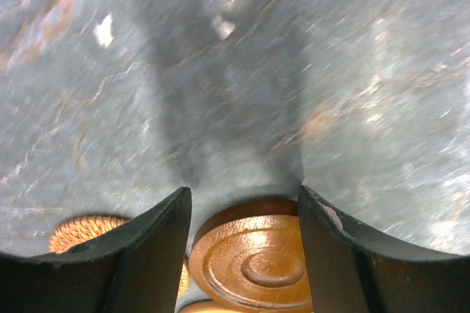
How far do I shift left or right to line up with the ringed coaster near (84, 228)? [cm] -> 10.2 to the left
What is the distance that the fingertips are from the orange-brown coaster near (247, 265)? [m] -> 0.060
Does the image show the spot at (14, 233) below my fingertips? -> yes
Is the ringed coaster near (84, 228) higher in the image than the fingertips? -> no
